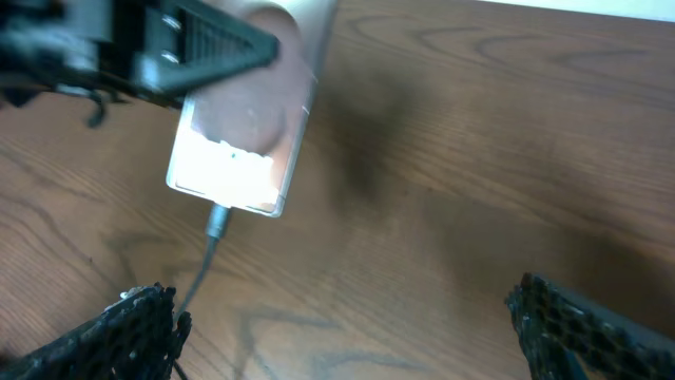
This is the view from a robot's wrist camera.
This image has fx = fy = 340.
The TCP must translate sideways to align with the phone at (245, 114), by 5.9 cm to the left.
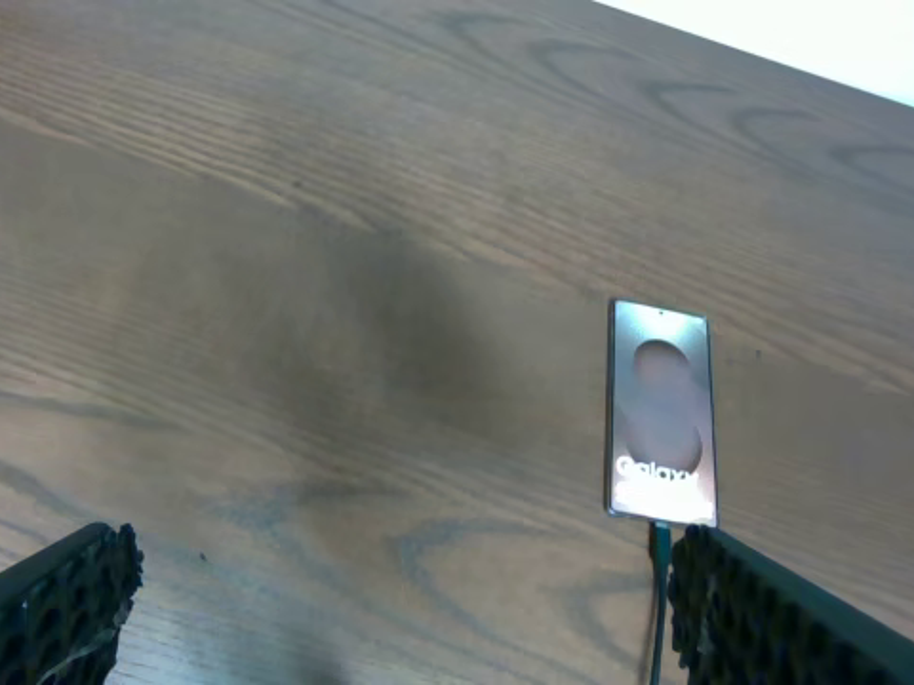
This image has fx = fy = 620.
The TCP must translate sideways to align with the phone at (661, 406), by 18.2 cm to the right.
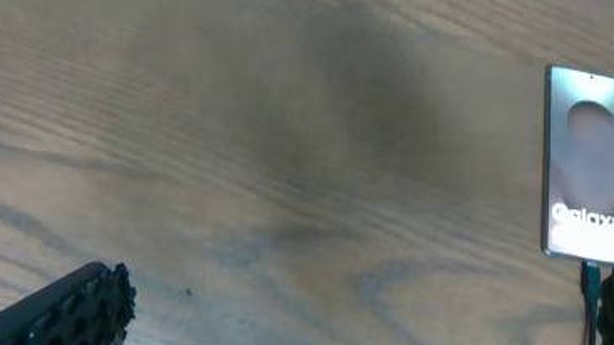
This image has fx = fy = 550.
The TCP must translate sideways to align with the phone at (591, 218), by 17.3 cm to the right.
